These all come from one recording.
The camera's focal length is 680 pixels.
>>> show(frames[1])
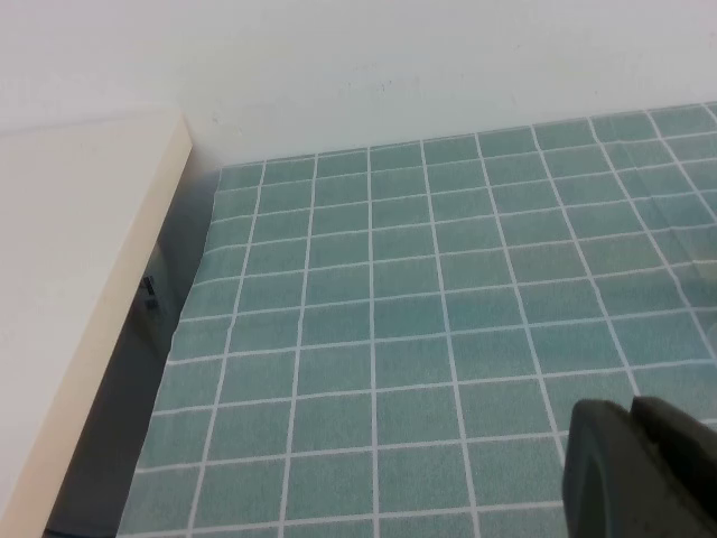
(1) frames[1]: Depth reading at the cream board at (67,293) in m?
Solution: 0.431m
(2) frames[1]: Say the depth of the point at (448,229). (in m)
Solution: 0.522m
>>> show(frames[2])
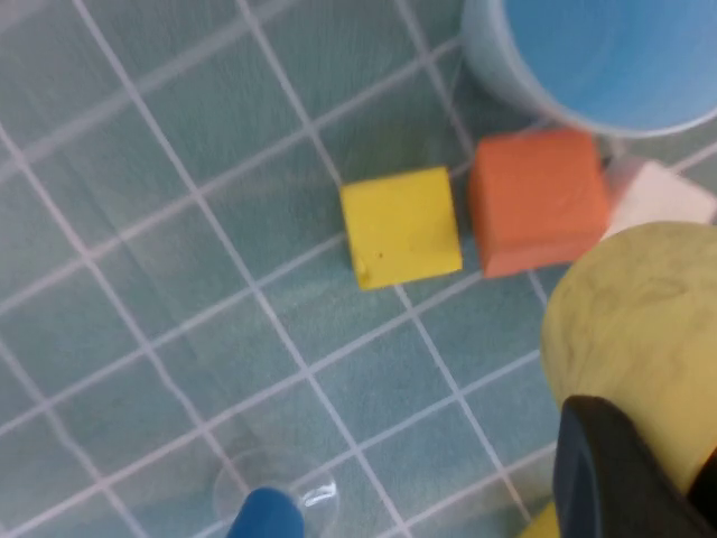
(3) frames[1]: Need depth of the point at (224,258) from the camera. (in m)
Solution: 0.536m
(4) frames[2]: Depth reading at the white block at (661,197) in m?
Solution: 0.234m
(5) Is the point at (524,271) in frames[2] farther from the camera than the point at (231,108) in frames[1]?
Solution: nope
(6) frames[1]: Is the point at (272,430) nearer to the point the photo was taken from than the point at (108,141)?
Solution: yep
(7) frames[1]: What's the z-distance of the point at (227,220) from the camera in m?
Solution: 0.576m
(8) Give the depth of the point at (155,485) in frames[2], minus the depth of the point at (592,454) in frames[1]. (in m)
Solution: 0.185m
